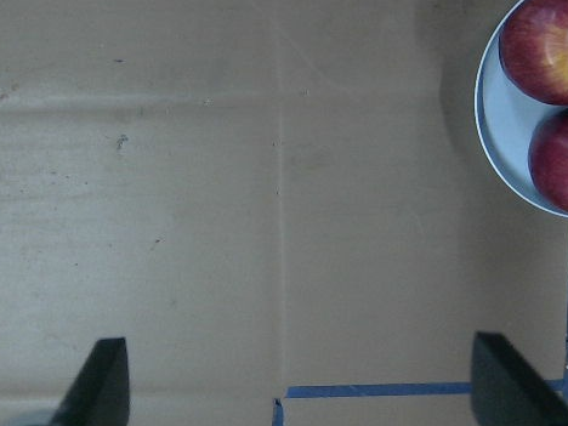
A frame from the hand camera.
### How far laterally do the gripper fingers have to travel to be aligned with the apple at (566, 41) (centimetres)? No need to be exact. Count right as positive.
18

### How much more must the gripper move forward for its fingers to be level with the apple at (566, 41) (centimetres)? No need to be exact.
20

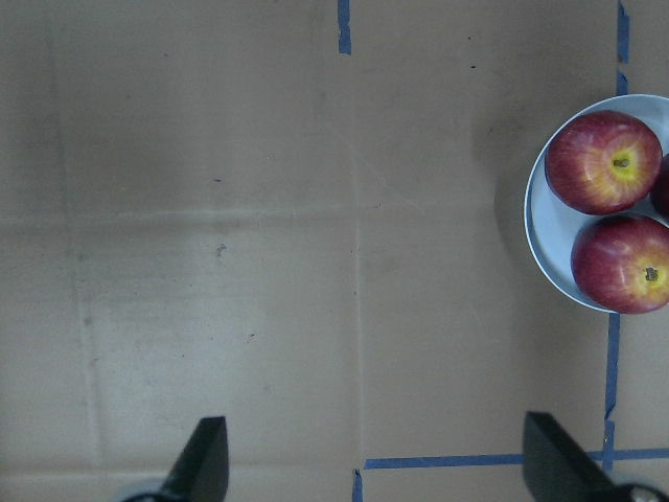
### How far laterally do the gripper fingers have to travel to be aligned with the apple at (604, 156) (centimetres)? No need to be exact. Count right as positive.
18

### How much more must the gripper move forward for its fingers to be level with the apple at (604, 156) (centimetres)? No need to be exact.
20

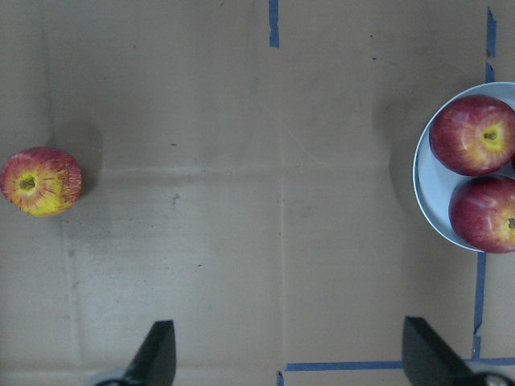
### How far laterally do the gripper fingers have to travel to be aligned with the apple at (40, 177) (centimetres)? No need to be exact. Count right as positive.
-22

### How much more must the gripper move forward for its fingers to be level with the apple at (40, 177) (centimetres)? No need to be exact.
20

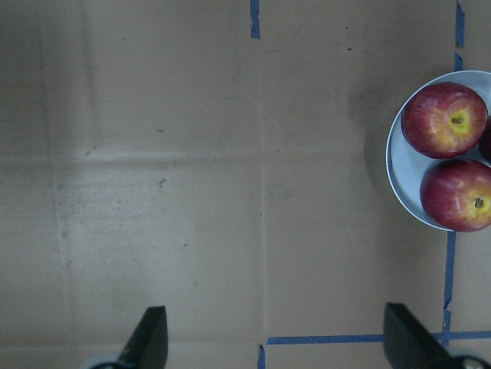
### How far laterally do the gripper fingers have to travel to be aligned with the apple at (443, 118) (centimetres)? No need to be exact. Positive means right.
18

### How much more must the gripper move forward for its fingers to be level with the apple at (443, 118) (centimetres)? No need to be exact.
20

